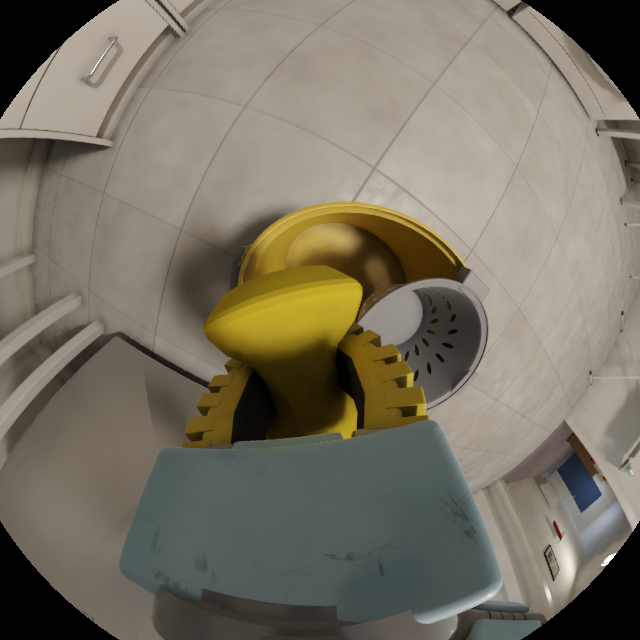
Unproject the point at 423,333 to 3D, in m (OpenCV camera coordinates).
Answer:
(0.191, 0.025, 0.391)

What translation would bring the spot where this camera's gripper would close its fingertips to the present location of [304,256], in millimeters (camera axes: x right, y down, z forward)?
(-26, -154, 351)

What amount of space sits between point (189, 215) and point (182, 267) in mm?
131

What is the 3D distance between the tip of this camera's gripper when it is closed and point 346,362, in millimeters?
49

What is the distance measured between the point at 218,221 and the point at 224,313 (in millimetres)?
473

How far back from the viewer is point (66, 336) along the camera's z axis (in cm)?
55.4

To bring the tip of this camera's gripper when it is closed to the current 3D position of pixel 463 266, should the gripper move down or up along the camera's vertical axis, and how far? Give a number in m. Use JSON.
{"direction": "up", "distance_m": 0.081}

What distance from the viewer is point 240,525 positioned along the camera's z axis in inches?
1.17

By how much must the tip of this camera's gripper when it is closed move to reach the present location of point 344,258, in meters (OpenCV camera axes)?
(0.064, -0.152, 0.356)

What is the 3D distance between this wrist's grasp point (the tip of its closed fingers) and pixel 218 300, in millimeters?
466

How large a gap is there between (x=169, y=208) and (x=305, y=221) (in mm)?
413

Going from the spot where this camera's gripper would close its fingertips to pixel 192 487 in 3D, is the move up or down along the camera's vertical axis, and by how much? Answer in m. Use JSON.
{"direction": "down", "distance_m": 0.026}

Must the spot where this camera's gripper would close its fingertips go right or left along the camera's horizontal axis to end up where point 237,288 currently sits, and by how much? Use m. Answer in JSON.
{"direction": "left", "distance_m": 0.026}

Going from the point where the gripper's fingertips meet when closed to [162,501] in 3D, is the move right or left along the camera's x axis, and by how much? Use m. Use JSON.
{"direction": "left", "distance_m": 0.029}

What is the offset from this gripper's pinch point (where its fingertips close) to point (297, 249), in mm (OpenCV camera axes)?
(-41, -169, 344)

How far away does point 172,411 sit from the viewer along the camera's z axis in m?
0.466

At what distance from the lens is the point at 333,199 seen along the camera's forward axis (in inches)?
17.37

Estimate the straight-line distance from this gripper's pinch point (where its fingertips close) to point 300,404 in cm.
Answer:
5.1

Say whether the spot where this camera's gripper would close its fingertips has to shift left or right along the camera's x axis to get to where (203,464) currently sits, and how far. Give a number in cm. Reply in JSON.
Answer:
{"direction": "left", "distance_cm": 2.0}

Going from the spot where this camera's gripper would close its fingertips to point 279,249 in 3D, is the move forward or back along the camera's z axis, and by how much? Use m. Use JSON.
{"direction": "forward", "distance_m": 0.219}
